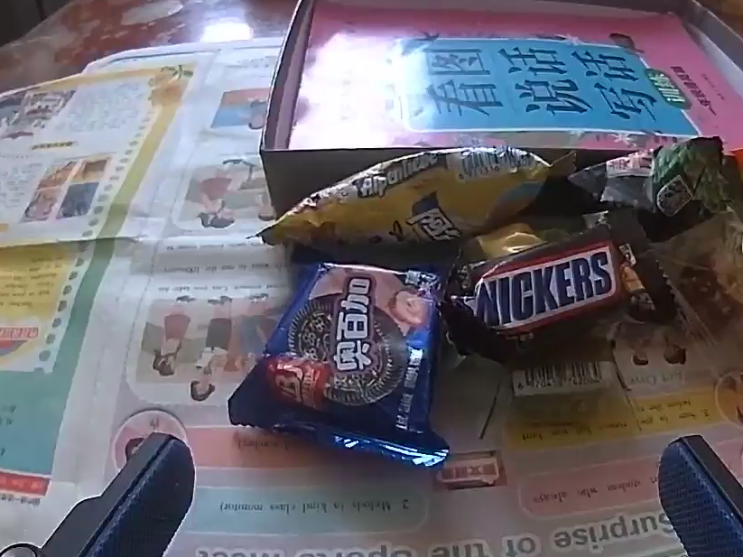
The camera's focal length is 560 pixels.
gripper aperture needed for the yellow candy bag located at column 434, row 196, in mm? Close to 31 mm.
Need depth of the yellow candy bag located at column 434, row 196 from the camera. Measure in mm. Depth: 198 mm.
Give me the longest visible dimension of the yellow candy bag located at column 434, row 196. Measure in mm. I make the yellow candy bag located at column 434, row 196 about 86 mm.
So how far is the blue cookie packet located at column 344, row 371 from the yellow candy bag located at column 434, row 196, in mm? Roughly 73 mm in a straight line.
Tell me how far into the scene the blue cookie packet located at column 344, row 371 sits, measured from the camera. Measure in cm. Its depth is about 16.1 cm.
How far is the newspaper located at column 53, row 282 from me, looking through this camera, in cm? Approximately 20.5 cm.
